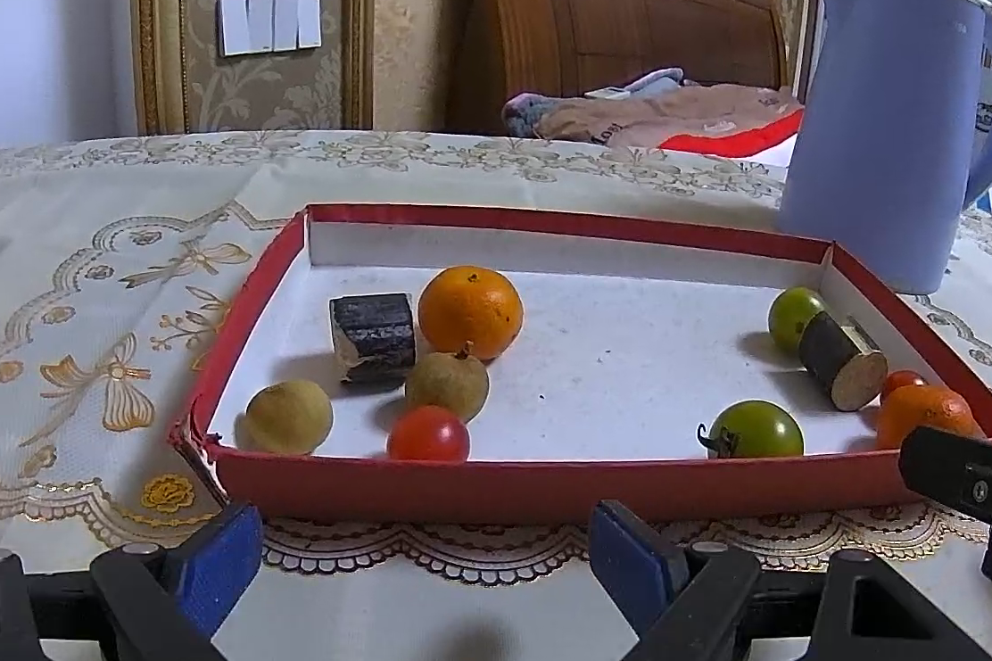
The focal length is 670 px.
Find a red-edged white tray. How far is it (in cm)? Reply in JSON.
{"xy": [643, 335], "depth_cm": 30.6}
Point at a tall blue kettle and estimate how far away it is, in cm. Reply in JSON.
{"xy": [886, 175], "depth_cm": 36.8}
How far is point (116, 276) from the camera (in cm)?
34.6
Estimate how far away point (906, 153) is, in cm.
35.6
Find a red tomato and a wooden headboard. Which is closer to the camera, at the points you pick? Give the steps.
Red tomato: pixel (430, 433), depth ≈ 20.7 cm
Wooden headboard: pixel (574, 10), depth ≈ 127.3 cm
Compare the depths: 20.7 < 127.3
Closer to the camera: red tomato
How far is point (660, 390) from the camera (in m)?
0.269
